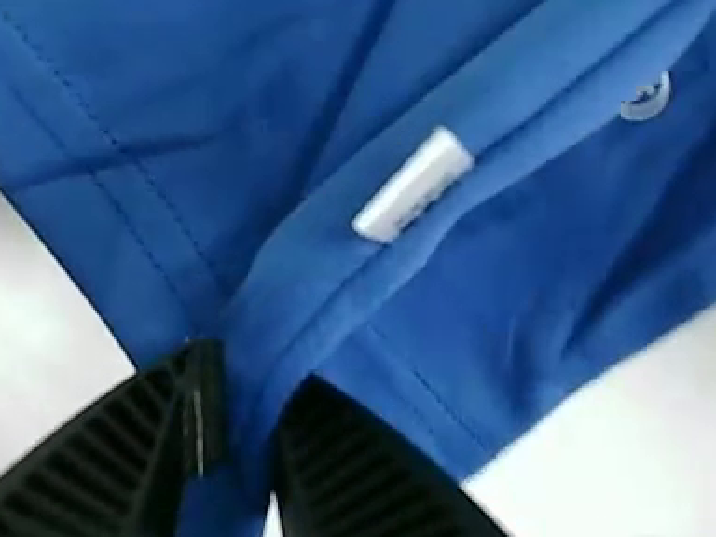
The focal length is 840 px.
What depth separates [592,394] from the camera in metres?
0.227

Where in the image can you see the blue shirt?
[427,84]

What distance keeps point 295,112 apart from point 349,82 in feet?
0.041

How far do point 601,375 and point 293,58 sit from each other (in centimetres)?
11.7

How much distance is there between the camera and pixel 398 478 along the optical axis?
0.335ft

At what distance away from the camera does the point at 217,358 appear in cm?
12.5

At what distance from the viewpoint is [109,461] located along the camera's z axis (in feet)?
0.329

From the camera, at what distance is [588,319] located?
0.201 meters

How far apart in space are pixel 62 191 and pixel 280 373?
74 mm

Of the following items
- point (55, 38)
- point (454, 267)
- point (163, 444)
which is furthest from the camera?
point (454, 267)

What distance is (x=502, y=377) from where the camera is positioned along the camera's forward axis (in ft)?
0.673

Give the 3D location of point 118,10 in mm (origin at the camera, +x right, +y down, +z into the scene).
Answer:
(-45, -49, 155)

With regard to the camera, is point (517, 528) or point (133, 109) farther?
point (517, 528)

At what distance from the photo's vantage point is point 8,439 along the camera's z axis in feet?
0.693

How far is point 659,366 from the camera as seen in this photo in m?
0.225

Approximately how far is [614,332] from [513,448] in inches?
1.97

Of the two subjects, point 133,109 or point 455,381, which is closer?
point 133,109

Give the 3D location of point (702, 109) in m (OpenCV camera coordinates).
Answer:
(0.072, -0.033, 0.184)
